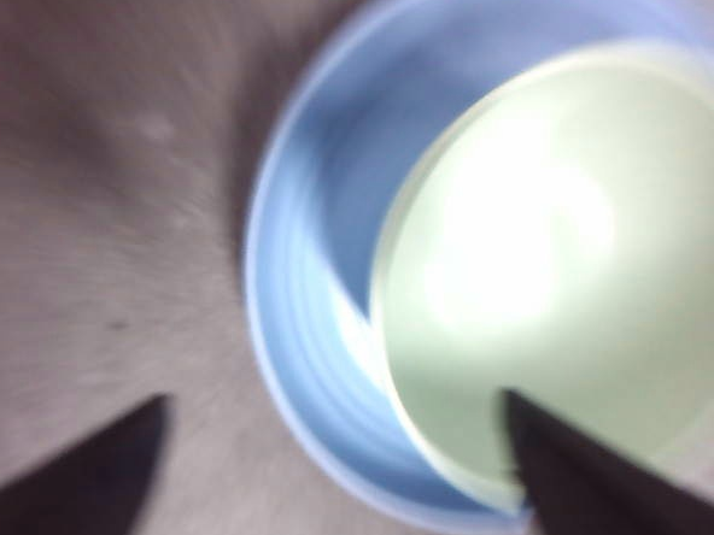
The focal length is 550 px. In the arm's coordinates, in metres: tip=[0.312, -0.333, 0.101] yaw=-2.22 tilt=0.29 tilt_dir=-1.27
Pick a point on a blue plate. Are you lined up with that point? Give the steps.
Blue plate: at (422, 51)
Going straight down, the gripper lands at: (306, 336)
Error right in the picture: about 0.037 m
Error up in the picture: about 0.093 m
Picture right, in the arm's axes = (cos(yaw), sin(yaw)) = (cos(-2.22), sin(-2.22)) = (-0.605, -0.797)
Picture up, in the arm's axes = (-sin(yaw), cos(yaw)) = (0.797, -0.605)
Move = error right * picture right + error up * picture up = 0.037 * (-0.605, -0.797) + 0.093 * (0.797, -0.605) = (0.052, -0.086) m
Goal = tip + move = (0.312, -0.333) + (0.052, -0.086) = (0.364, -0.419) m
Length of the move = sqrt(0.052^2 + (-0.086)^2) = 0.100 m
Lined up (within 0.02 m)? 0.100 >= 0.02, so no
